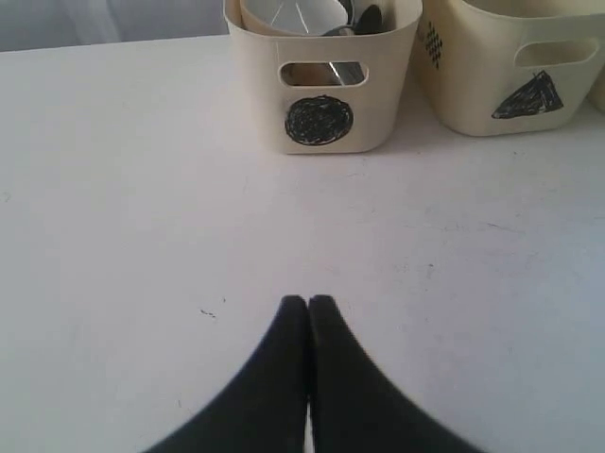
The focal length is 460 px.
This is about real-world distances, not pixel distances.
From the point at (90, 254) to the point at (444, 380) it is 31.6 centimeters.
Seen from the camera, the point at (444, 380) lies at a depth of 33.7 centimeters.
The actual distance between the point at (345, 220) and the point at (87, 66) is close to 43.9 centimeters.
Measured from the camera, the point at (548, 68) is 44.8 centimeters away.
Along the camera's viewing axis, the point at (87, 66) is 64.2 centimeters out.
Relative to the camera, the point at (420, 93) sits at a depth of 58.3 centimeters.
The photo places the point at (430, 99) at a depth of 55.4 centimeters.
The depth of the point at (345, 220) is 44.5 centimeters.
